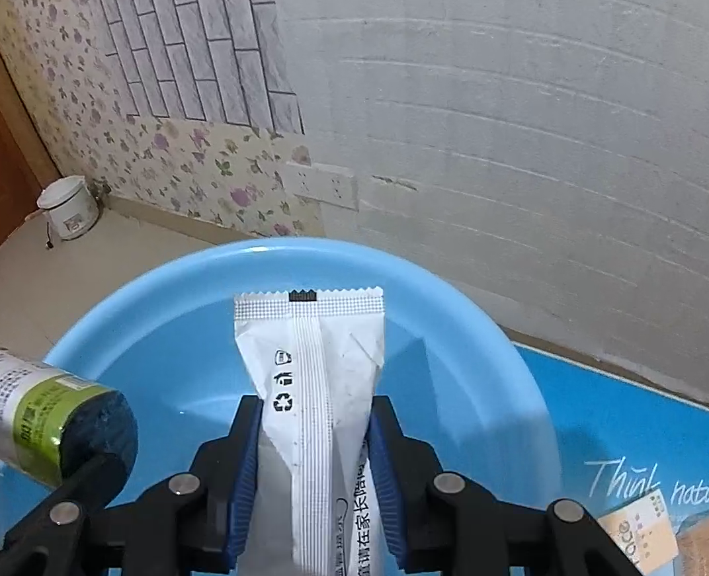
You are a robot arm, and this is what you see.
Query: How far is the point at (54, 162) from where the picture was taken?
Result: ~155.3 centimeters
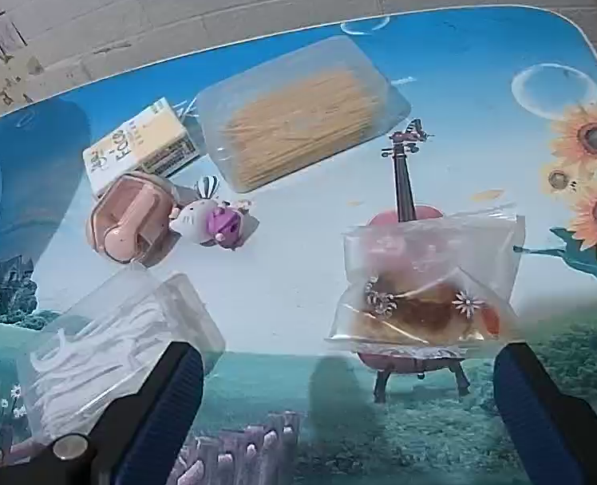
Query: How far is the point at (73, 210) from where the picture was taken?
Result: ~27.9 centimeters
